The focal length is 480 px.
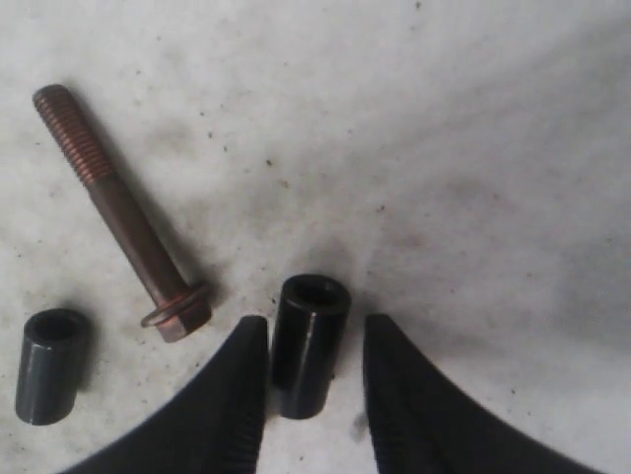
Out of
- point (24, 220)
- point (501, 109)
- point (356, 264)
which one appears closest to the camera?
point (501, 109)

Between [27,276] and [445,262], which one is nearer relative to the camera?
[445,262]

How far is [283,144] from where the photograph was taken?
122 mm

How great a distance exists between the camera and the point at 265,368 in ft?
0.360

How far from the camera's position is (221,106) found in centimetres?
12.3

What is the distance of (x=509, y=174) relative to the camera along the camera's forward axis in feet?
0.360

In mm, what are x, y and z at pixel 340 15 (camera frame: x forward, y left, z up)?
(109, -5, 45)

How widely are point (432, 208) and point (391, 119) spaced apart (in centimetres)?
2.4

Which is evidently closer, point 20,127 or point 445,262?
point 445,262

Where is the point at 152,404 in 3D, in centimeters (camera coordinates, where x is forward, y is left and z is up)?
(16.2, 5.5, -6.3)

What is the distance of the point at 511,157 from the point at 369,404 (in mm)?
64

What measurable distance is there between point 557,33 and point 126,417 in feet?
0.557

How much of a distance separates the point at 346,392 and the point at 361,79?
3.43 inches

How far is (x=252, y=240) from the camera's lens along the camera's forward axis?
13.3cm

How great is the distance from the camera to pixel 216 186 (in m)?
0.131

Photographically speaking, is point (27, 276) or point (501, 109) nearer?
point (501, 109)

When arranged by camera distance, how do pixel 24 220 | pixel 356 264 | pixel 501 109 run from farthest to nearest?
1. pixel 24 220
2. pixel 356 264
3. pixel 501 109

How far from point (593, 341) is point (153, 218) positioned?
118 mm

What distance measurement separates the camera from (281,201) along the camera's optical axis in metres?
0.127

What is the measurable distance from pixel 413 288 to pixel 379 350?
0.030 meters

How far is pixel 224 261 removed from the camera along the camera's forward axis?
0.450ft

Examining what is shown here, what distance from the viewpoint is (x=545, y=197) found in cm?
10.9

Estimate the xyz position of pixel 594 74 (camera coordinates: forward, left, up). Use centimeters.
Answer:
(9.9, -5.7, 2.9)
